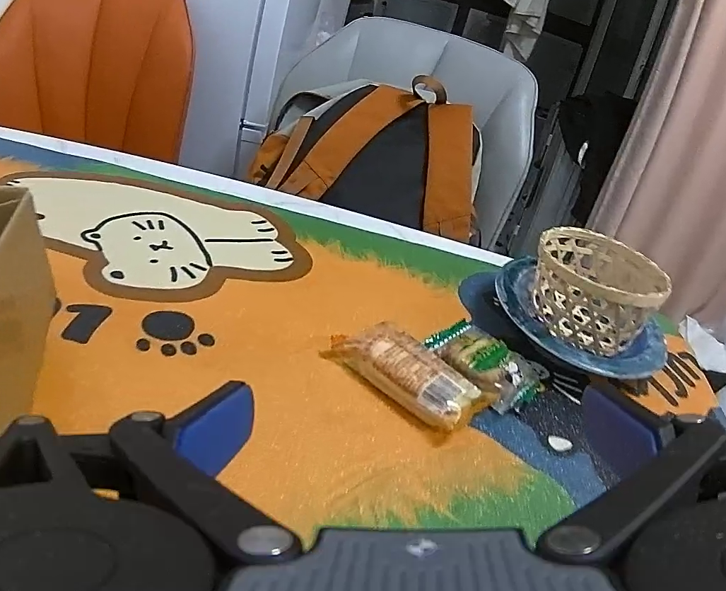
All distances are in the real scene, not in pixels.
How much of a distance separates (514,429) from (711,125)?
58.12 inches

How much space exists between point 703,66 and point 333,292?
1.422m

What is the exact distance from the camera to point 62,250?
371mm

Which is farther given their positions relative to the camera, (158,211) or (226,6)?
(226,6)

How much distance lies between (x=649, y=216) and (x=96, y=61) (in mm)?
1575

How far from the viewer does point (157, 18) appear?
87.2 cm

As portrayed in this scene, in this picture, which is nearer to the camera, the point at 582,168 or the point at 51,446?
the point at 51,446

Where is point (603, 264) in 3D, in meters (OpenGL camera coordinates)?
(0.213, 0.026, -0.435)

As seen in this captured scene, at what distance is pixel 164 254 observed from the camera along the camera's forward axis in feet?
1.307

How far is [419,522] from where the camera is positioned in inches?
10.15

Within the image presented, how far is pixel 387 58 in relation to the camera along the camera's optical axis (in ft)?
2.824

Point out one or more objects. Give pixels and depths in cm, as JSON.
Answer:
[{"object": "woven basket", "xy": [598, 289], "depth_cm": 33.8}, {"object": "orange biscuit pack", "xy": [407, 375], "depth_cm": 31.7}]

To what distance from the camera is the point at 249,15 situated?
948mm

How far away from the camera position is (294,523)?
0.797ft

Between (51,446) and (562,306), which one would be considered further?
(562,306)

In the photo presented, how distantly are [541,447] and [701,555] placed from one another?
284 millimetres

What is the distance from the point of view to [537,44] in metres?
2.763

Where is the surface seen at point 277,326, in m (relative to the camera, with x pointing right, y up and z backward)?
(-0.059, -0.022, -0.363)
